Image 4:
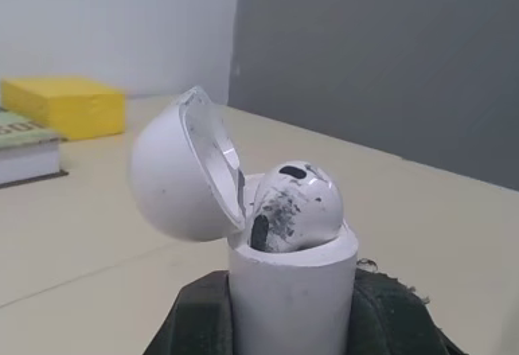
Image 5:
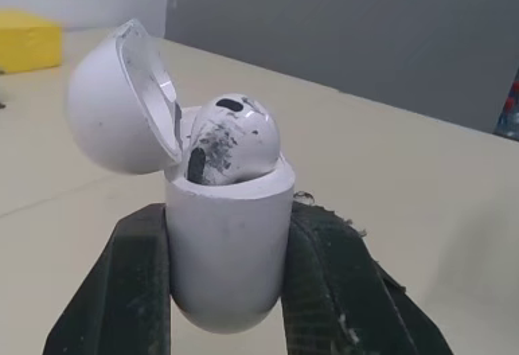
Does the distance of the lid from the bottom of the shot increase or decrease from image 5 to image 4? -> decrease
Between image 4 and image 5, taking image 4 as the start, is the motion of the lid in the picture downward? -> no
